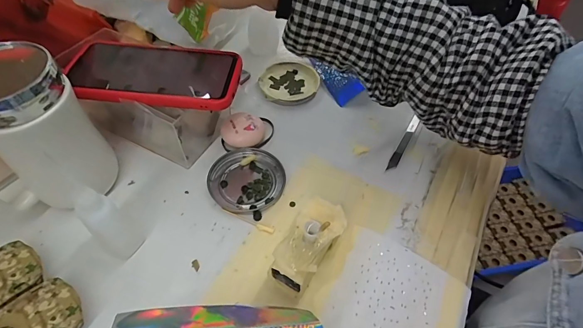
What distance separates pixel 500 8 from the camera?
0.51m

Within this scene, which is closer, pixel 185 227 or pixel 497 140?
pixel 497 140

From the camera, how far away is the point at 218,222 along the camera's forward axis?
1.064 ft

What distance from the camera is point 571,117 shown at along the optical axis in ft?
0.76

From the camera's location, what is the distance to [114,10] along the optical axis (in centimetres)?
40.0

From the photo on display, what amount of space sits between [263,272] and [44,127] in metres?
0.22

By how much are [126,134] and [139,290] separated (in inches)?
7.33

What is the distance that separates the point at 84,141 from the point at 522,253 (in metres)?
1.29

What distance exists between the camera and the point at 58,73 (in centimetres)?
26.4

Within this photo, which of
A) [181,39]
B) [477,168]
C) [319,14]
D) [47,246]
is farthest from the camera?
[181,39]

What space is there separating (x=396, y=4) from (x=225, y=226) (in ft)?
0.84

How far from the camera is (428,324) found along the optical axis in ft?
0.90

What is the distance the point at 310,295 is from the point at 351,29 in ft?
0.75

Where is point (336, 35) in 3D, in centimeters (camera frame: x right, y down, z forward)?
(3.9, -11.2, 28.8)

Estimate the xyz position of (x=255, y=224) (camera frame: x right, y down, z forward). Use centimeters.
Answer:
(-3.5, 5.9, 32.3)

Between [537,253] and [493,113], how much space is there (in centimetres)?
111.2

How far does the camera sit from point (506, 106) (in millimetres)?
273

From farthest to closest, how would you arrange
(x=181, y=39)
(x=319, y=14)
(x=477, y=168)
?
(x=181, y=39) → (x=477, y=168) → (x=319, y=14)

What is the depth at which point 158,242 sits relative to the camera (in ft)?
1.01

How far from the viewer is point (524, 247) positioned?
1127mm

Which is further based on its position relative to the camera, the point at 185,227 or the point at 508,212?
the point at 508,212

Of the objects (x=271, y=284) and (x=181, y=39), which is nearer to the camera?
(x=271, y=284)

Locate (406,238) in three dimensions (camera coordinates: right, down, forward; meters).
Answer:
(0.111, 0.072, 0.321)
